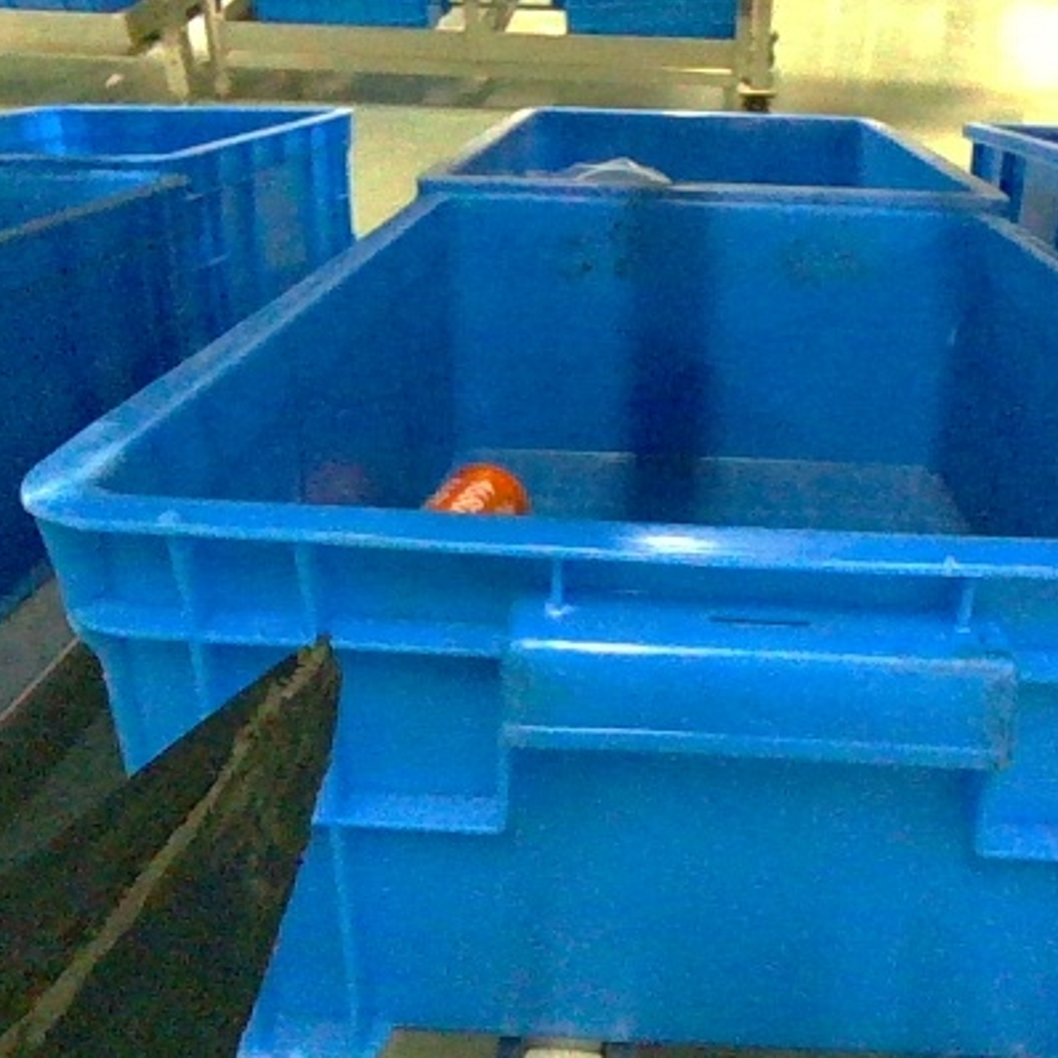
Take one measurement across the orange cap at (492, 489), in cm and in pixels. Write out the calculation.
True size ≈ 4.3 cm
Endpoints: (437, 489), (525, 489)
Apparent size = 525 - 437 = 88 px
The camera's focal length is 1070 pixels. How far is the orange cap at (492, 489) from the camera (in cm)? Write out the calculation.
Depth = focal length × true size / apparent size = 1070 × 4.3 / 88 = 52.3 cm
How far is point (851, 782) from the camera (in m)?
0.23
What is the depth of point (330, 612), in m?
0.22
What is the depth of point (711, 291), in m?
0.61
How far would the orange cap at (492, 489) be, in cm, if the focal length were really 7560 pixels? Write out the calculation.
Depth = focal length × true size / apparent size = 7560 × 4.3 / 88 = 369.4 cm
